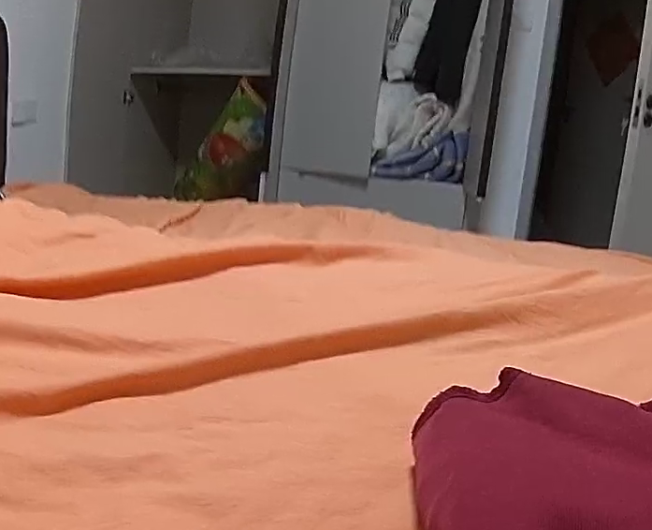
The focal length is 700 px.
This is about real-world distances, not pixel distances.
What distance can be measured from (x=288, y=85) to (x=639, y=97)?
1428 mm

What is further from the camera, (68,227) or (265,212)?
(265,212)

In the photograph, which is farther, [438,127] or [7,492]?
[438,127]

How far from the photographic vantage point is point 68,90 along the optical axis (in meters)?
2.90

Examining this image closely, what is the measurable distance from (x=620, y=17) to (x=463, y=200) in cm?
227.9

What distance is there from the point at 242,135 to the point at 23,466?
9.678ft

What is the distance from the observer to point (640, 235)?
2.43 m

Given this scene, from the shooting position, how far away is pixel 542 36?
9.216 feet

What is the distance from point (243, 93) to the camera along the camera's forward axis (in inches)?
123.92

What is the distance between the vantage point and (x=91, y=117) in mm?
3103

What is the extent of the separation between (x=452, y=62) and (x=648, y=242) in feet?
3.91

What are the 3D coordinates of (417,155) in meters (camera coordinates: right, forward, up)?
(0.390, 3.025, 0.483)

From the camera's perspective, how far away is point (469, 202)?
115.81 inches

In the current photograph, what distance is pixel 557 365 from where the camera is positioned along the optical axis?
57.3 cm

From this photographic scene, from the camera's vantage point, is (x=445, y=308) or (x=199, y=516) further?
(x=445, y=308)

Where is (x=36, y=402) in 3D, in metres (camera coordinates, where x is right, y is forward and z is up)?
(-0.199, 0.437, -0.084)

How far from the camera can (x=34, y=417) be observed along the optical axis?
42.7 centimetres

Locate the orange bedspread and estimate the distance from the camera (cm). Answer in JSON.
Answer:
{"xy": [73, 403], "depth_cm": 45.0}
